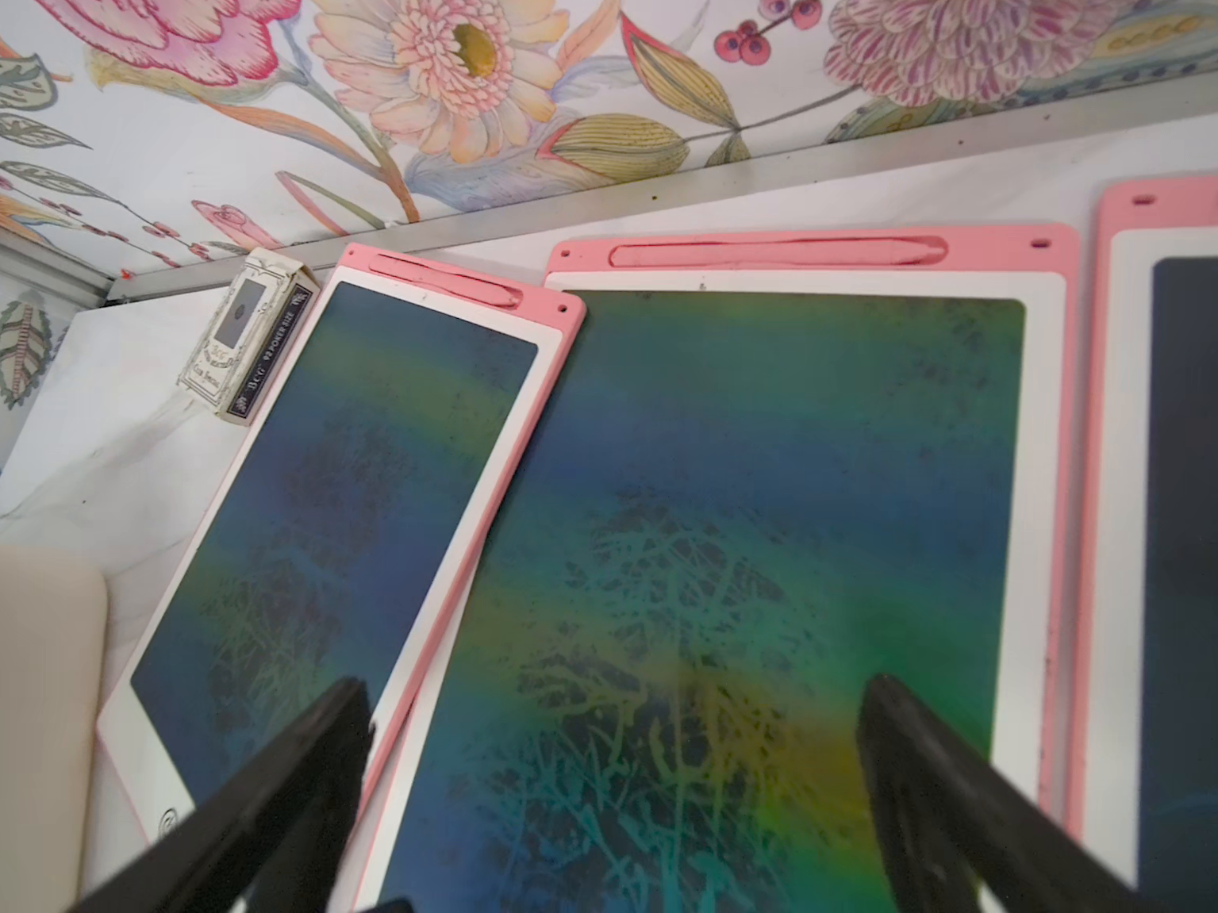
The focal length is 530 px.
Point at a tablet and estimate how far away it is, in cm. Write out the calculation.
Location: (782, 508)
Edges: (479, 569), (1052, 598)
Size in pixels = sqrt((1052 - 479)^2 + (598 - 569)^2) = 574 px
Physical size ≈ 18.0 cm
Depth = focal length * physical size / size in pixels = 530 * 18.0 / 574 = 16.6 cm
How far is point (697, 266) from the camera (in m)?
0.21
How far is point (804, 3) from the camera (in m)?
0.18
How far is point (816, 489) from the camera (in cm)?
16.7
